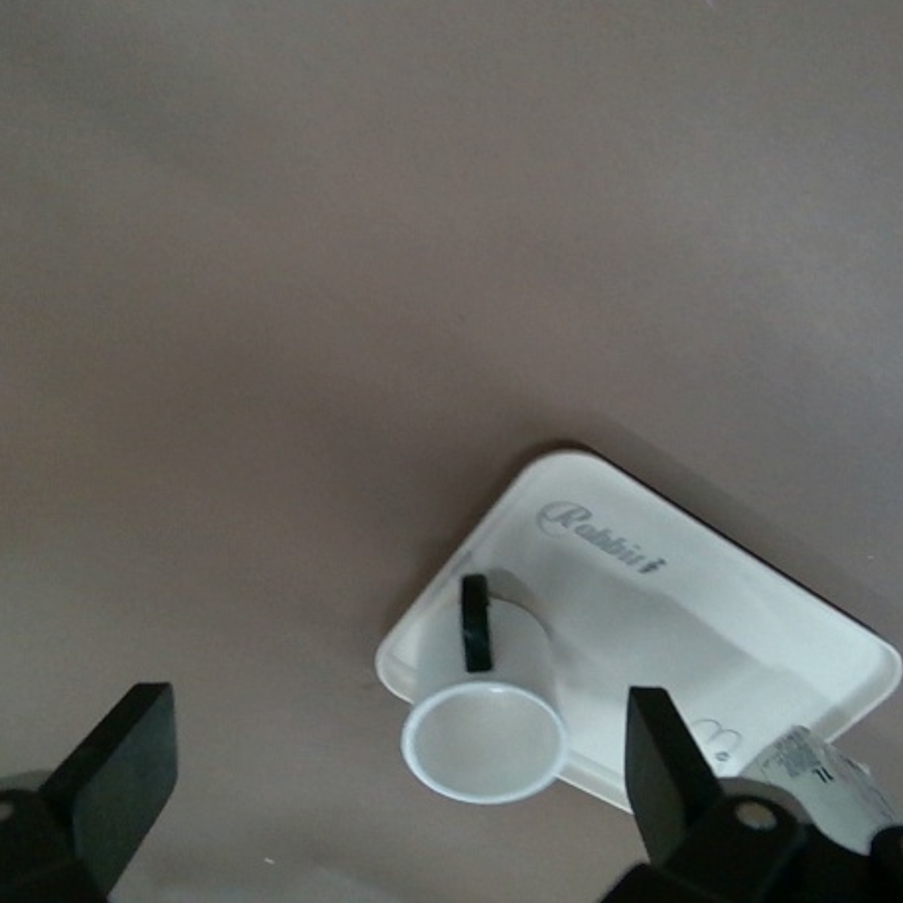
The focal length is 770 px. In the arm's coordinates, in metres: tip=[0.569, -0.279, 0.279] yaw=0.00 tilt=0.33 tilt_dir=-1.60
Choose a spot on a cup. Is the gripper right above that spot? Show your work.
Cup: pixel (484, 734)
Spot straight below the gripper: (432, 340)
Offset right in the image ≈ 0.028 m
Offset up in the image ≈ -0.245 m
Image right, in the arm's axes = (cos(yaw), sin(yaw)) = (cos(0.00), sin(0.00)) = (1.000, 0.000)
Image up, in the arm's axes = (-sin(yaw), cos(yaw)) = (0.000, 1.000)
Move = offset right × image right + offset up × image up = 0.028 × (1.000, 0.000) + (-0.245) × (0.000, 1.000) = (0.028, -0.245) m
Target = tip + move = (0.569, -0.279) + (0.028, -0.245) = (0.597, -0.524) m
Length of the move = √(0.028² + (-0.245)²) = 0.247 m
Lined up (within 0.02 m)? 0.247 ≥ 0.02, so no
